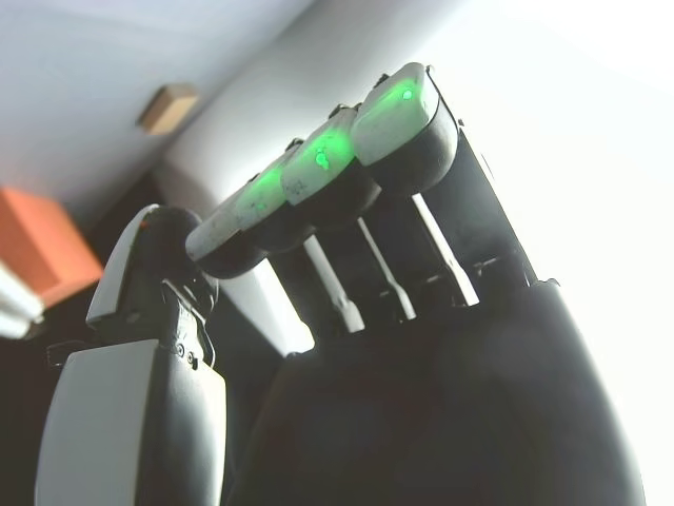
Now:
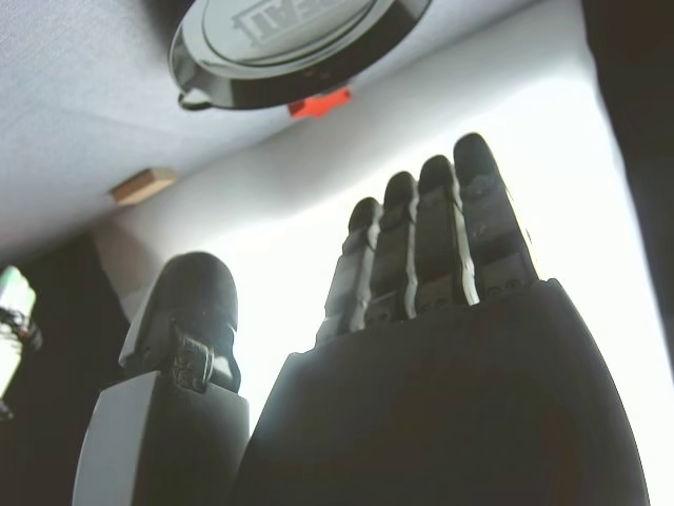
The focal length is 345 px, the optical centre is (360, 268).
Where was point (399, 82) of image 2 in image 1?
out of view
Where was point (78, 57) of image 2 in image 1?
out of view
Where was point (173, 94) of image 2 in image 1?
out of view
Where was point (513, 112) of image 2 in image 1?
out of view
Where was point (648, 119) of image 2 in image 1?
out of view
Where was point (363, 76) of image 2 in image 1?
out of view
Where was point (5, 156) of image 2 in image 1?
out of view
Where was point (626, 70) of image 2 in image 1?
out of view
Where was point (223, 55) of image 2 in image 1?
out of view
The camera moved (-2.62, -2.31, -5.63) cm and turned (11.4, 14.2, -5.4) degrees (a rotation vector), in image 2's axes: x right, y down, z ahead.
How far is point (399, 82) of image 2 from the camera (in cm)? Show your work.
Same point in image 1: out of view, so can't triangulate
Depth by eye ≈ 35.3 cm
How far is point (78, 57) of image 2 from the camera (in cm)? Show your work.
Same point in image 1: out of view, so can't triangulate
Depth by eye ≈ 15.5 cm
